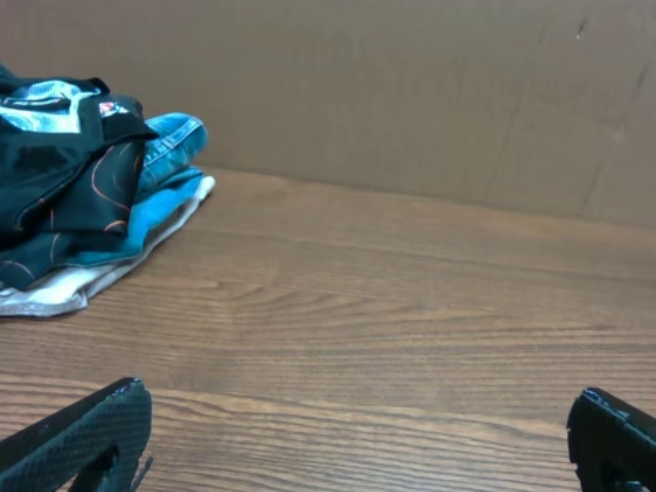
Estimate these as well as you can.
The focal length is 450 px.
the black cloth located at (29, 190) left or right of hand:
left
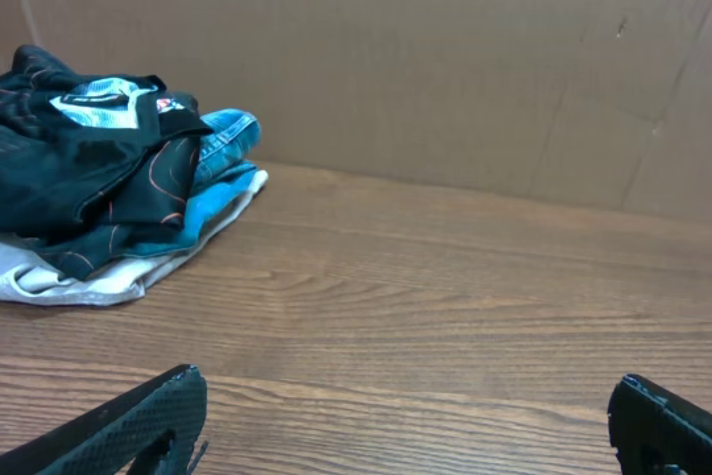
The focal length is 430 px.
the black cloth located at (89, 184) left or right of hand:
left
